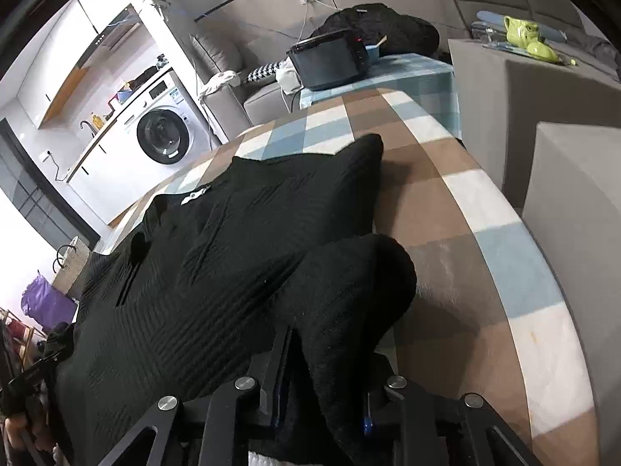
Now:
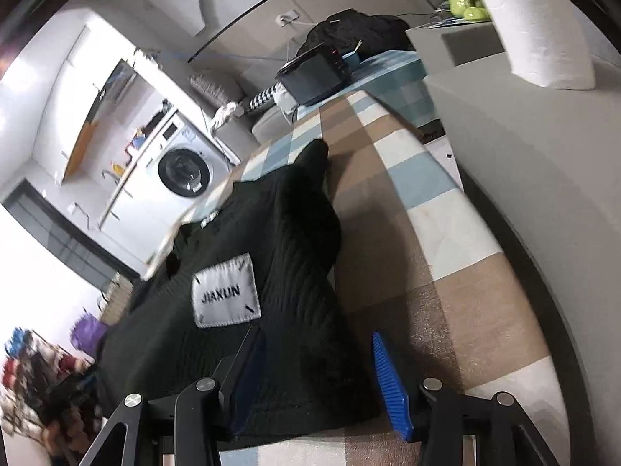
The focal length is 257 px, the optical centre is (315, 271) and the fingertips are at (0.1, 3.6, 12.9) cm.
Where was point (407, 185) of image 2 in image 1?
[508, 275]
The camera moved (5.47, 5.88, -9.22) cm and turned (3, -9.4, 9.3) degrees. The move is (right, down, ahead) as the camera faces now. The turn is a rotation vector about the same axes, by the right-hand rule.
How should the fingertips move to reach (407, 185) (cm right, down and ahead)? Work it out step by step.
Match in image 1: (508, 275)
Lens distortion: too large to triangulate
Depth by eye ≈ 19.2 cm
Right of the camera ≈ 7.5 cm
Down from the camera ≈ -7.1 cm
From the fingertips = (right, down, depth) - fingertips = (7.5, -7.1, 19.2) - (0.1, 3.6, 12.9) = (7.4, -10.7, 6.3) cm
Between the fingers? no
